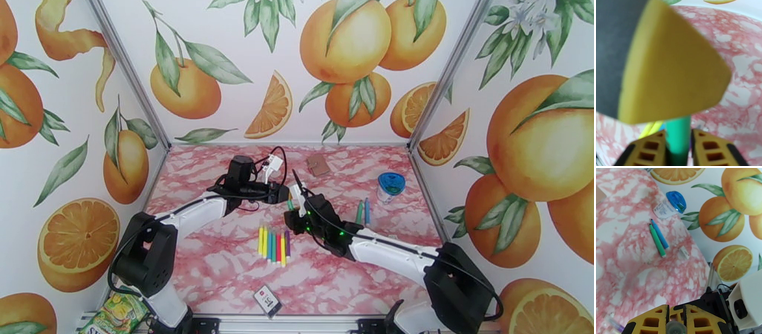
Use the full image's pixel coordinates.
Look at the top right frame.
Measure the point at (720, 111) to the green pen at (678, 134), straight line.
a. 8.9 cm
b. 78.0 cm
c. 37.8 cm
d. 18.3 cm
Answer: d
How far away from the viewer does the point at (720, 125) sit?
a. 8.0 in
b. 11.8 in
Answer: a
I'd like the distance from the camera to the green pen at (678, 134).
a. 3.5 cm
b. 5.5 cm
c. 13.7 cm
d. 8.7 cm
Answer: b
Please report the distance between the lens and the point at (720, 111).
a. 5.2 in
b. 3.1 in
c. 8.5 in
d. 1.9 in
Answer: c
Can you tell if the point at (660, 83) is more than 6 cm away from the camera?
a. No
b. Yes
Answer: a
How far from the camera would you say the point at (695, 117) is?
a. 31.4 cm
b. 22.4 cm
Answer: b
